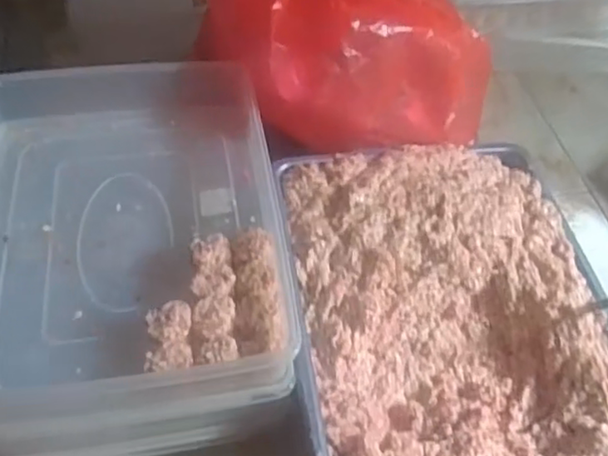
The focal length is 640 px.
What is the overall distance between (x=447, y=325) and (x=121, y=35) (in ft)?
2.141

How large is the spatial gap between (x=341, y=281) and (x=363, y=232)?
53 millimetres

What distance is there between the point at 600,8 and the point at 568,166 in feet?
0.926

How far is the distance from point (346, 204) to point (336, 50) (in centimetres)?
15.6

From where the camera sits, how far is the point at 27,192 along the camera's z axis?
25.55 inches

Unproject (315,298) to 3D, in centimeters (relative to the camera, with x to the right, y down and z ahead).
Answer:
(1.1, 6.9, 62.9)

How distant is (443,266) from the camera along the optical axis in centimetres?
62.0

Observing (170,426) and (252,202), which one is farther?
(252,202)

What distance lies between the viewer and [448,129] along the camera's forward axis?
2.383 ft

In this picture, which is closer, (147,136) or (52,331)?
(52,331)

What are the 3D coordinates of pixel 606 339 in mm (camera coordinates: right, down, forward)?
(279, 102, 589)

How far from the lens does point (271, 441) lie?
0.631 m

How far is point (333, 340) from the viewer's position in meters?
0.602

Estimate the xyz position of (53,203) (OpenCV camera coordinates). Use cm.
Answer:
(-25.3, -2.5, 64.4)

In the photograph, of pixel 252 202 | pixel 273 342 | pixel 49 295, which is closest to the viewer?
pixel 273 342

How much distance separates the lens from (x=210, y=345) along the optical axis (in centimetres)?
51.1

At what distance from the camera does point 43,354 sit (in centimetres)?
53.9

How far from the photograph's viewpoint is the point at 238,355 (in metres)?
0.511

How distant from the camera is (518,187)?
0.689 m

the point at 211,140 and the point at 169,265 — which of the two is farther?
the point at 211,140

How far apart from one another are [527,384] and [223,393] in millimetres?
288

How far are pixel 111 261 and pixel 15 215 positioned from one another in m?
0.118

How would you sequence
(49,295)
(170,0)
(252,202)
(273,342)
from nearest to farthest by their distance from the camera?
1. (273,342)
2. (49,295)
3. (252,202)
4. (170,0)
